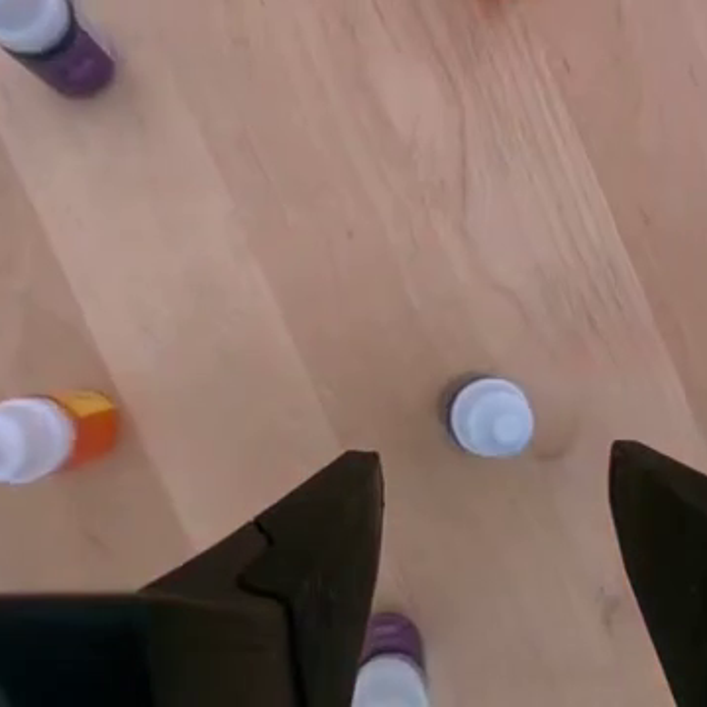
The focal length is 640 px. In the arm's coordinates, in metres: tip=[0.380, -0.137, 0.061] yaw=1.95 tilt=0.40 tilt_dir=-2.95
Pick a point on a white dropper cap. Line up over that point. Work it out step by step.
White dropper cap: at (8, 444)
Where the gripper would land: (470, 442)
Gap right in the picture ≈ -0.095 m
Gap up in the picture ≈ 0.001 m
Picture right, in the arm's axes = (cos(yaw), sin(yaw)) = (cos(1.95), sin(1.95)) = (-0.370, 0.929)
Picture up, in the arm's axes = (-sin(yaw), cos(yaw)) = (-0.929, -0.370)
Move = gap right × picture right + gap up × picture up = -0.095 × (-0.370, 0.929) + 0.001 × (-0.929, -0.370) = (0.034, -0.089) m
New position = tip + move = (0.380, -0.137) + (0.034, -0.089) = (0.414, -0.226) m
Distance to move = √(0.034² + (-0.089)²) = 0.095 m
Lined up before moving (within 0.02 m)? 0.095 ≥ 0.02, so no
